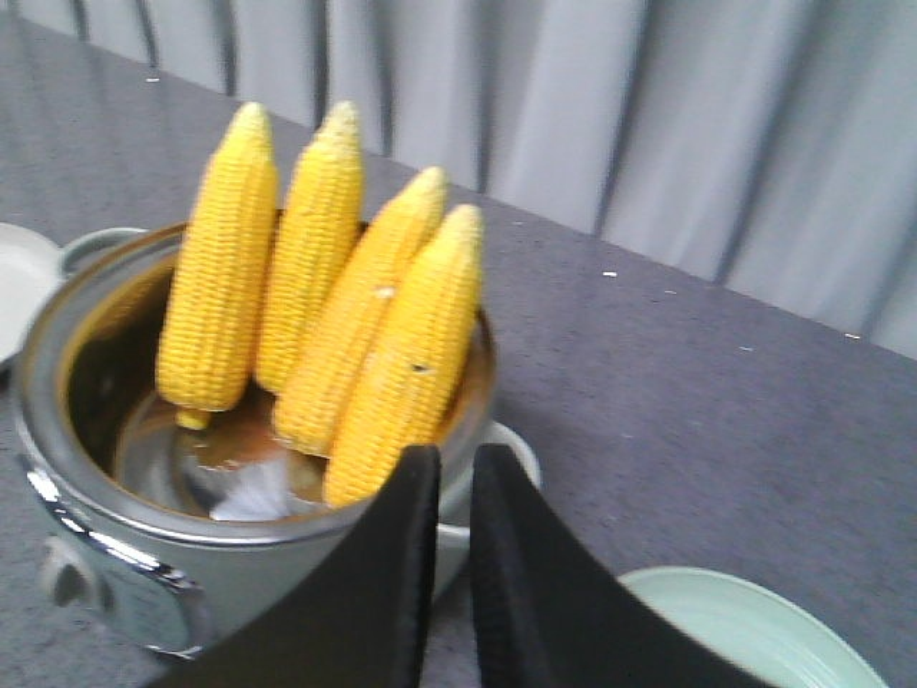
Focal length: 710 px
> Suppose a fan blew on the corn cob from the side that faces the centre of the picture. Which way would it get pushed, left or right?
left
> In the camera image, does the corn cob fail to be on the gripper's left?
no
